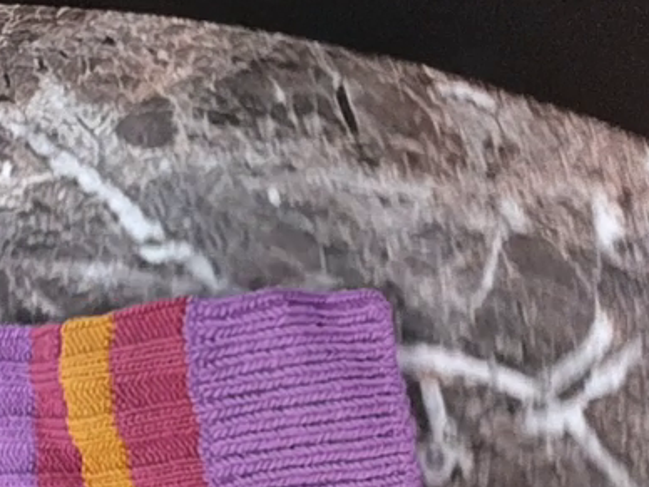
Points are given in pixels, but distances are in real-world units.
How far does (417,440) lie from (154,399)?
0.051 m

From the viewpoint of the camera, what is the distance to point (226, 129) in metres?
0.136

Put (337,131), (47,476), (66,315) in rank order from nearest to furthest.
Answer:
(47,476), (66,315), (337,131)

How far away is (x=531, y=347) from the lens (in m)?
0.114

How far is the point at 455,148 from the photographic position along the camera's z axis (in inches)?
5.30

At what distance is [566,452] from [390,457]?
0.130 feet

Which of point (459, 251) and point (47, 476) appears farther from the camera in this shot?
point (459, 251)

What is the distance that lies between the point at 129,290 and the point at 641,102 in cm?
13.1

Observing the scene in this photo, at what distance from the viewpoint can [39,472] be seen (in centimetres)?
9.2

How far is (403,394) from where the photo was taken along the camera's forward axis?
0.101 meters

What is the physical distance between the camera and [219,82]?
0.142 metres

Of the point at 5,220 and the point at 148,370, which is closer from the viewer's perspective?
the point at 148,370

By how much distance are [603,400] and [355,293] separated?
5.9cm

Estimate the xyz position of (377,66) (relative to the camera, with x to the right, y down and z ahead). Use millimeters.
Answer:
(14, -46, 145)

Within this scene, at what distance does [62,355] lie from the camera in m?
0.102

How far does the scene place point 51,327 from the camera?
4.10 inches

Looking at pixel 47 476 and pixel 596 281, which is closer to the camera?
pixel 47 476

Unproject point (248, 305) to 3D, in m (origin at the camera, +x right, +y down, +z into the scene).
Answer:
(-0.014, 0.012, 0.106)

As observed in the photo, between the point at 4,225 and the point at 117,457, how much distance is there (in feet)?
0.219

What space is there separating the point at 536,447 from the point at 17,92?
0.158m

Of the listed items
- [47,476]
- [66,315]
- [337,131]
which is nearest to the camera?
[47,476]

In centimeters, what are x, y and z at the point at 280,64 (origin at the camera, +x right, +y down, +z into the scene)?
(-1.1, -4.7, 14.5)

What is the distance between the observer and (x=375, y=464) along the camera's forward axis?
0.094 meters
